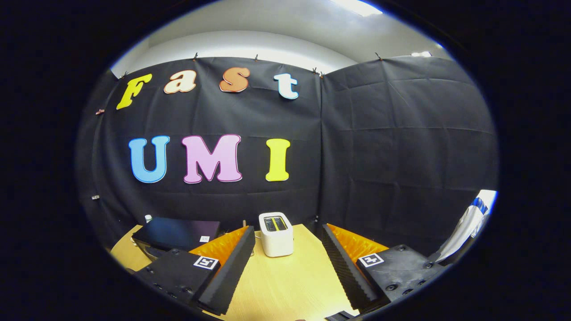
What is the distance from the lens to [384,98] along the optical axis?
2.632 feet

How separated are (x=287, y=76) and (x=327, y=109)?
524mm

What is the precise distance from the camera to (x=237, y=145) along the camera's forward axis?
0.913 m

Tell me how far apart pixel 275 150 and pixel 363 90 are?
0.927 metres

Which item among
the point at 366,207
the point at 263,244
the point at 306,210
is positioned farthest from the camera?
the point at 306,210

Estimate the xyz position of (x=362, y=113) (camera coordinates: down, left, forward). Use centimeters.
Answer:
(-47.0, -57.4, 97.2)

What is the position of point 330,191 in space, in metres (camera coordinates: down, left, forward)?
(0.237, -0.341, 1.172)

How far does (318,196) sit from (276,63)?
148.6 centimetres

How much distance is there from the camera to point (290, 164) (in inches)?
42.92

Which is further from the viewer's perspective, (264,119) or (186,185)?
(264,119)

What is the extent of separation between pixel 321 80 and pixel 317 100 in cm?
36.9

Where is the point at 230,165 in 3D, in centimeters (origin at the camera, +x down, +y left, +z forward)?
(-0.5, 37.5, 88.6)

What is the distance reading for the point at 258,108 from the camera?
3.255 feet

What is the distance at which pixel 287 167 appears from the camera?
1.080m

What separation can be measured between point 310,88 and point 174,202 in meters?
1.584

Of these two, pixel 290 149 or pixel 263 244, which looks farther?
pixel 290 149

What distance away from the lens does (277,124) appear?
1.054m

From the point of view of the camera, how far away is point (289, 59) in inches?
47.64

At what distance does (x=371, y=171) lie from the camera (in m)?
0.927

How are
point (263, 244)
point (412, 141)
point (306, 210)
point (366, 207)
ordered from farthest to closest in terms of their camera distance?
point (306, 210)
point (366, 207)
point (412, 141)
point (263, 244)

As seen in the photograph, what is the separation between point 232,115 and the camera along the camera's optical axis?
89.5 centimetres

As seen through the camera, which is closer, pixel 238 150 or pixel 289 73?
pixel 238 150

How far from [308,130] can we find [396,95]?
811mm
